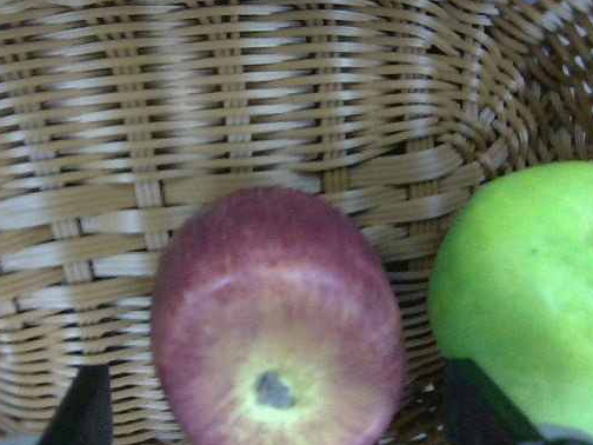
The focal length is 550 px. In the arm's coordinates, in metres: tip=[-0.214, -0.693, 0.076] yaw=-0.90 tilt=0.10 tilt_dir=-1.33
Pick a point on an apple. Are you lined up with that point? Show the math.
Apple: pixel (275, 333)
Where the gripper would land: (273, 374)
Error right in the image: about -0.002 m
Error up in the image: about 0.022 m
Image right, in the arm's axes = (cos(yaw), sin(yaw)) = (cos(-0.90), sin(-0.90)) = (0.622, -0.783)
Image up, in the arm's axes = (-sin(yaw), cos(yaw)) = (0.783, 0.622)
Move = error right * image right + error up * image up = -0.002 * (0.622, -0.783) + 0.022 * (0.783, 0.622) = (0.016, 0.015) m
Goal = tip + move = (-0.214, -0.693) + (0.016, 0.015) = (-0.198, -0.678) m
Length of the move = sqrt(0.016^2 + 0.015^2) = 0.022 m
Lined up (within 0.02 m)? 0.022 >= 0.02, so no
